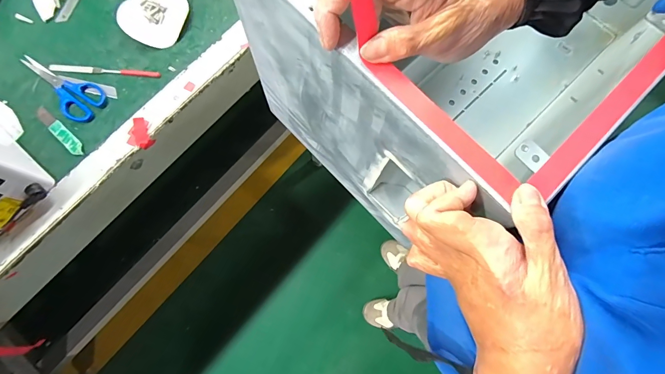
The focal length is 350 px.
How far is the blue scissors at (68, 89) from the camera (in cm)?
54.1
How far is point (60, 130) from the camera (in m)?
0.52
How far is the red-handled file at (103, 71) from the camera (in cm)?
55.0
